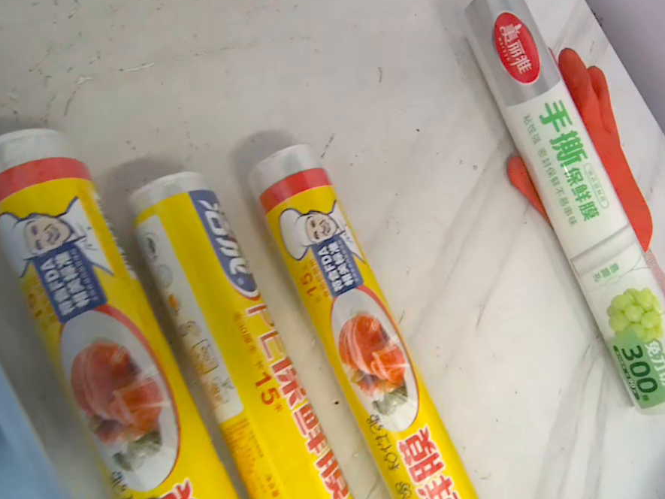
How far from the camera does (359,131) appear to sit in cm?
33.2

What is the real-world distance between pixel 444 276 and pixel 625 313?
0.127 metres

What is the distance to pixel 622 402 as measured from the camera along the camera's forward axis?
1.108 feet

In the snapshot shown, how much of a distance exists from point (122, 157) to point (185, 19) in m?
0.092

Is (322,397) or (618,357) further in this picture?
(618,357)

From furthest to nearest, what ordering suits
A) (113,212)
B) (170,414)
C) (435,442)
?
(113,212) → (435,442) → (170,414)

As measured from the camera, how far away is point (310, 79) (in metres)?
0.332

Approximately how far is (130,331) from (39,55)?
0.499ft

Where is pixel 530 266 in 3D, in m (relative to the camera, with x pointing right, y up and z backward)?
(0.144, -0.011, -0.346)

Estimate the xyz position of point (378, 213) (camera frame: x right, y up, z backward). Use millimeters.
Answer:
(31, 21, -319)

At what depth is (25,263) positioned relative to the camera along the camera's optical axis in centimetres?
22.2

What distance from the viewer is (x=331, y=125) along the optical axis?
0.327 m

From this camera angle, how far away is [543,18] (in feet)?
1.432

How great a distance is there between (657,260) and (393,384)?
0.296 m

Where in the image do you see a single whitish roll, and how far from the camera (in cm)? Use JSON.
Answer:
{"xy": [583, 194], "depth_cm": 32.4}

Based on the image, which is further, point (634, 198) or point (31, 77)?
point (634, 198)

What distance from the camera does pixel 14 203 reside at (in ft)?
0.737

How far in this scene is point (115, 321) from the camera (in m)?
0.220
